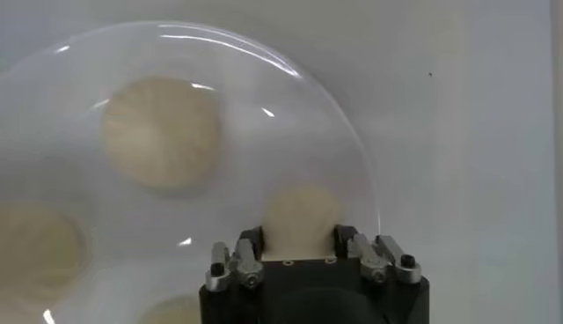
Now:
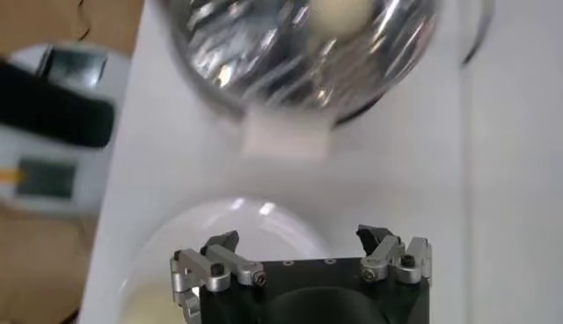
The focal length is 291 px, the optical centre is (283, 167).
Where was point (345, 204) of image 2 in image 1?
[371, 42]
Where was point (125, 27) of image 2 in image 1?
out of view
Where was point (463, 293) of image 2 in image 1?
[552, 175]
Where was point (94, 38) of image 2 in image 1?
out of view
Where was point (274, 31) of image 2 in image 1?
out of view
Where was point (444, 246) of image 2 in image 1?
[525, 106]
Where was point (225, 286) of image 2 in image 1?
on the gripper
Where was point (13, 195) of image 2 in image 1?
out of view
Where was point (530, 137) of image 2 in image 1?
out of view
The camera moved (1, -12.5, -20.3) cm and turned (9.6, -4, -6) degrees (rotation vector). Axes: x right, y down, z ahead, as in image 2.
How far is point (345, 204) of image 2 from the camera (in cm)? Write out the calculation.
In image 1: (371, 42)
Lens distortion: small
Corrected for the turn = (371, 42) rotated by (-9.6, 4, 6) degrees = (398, 104)
Disparity in y = 104 - 204 = -100 px
Pixels from centre = 104 - 167 = -63 px
Depth = (focal length * move down - pixels from centre * move ahead) / disparity = (291 * (-12.5) - (-63) * (-20.3)) / (-100) = (-3637.5 - 1278.9) / (-100) = -4916.4 / (-100) = 49.2 cm
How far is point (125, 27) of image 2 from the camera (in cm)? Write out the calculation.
In image 1: out of view, so can't triangulate
Depth ≈ 125.1 cm
